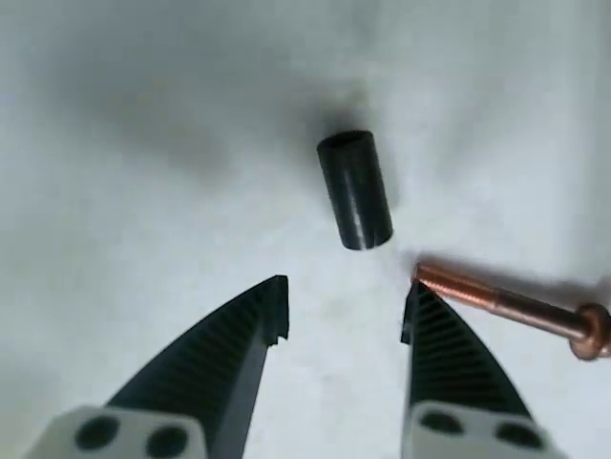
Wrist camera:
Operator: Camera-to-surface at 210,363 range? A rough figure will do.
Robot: 9 cm
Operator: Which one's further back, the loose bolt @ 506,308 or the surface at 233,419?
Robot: the loose bolt @ 506,308
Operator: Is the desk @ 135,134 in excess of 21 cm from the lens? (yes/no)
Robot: no
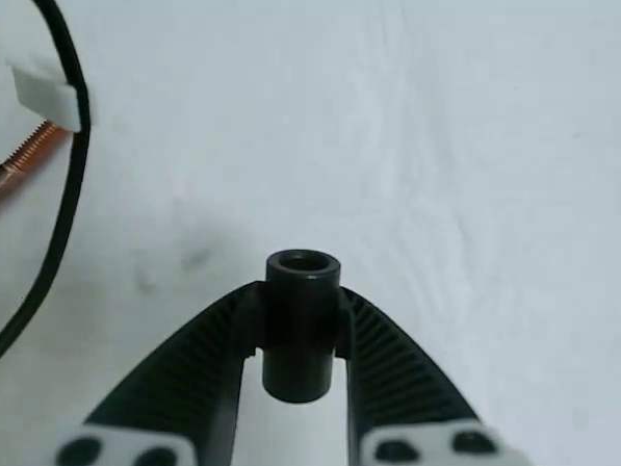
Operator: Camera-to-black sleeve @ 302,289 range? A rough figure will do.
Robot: 12 cm
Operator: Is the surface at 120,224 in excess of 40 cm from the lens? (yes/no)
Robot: no
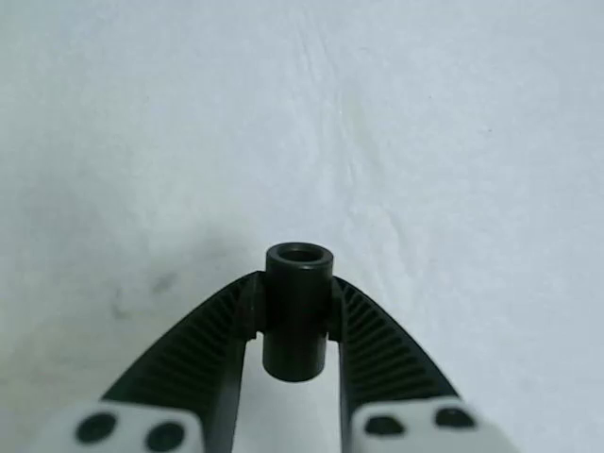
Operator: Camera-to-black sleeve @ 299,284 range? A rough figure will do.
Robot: 12 cm
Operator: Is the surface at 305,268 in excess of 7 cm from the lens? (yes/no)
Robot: yes
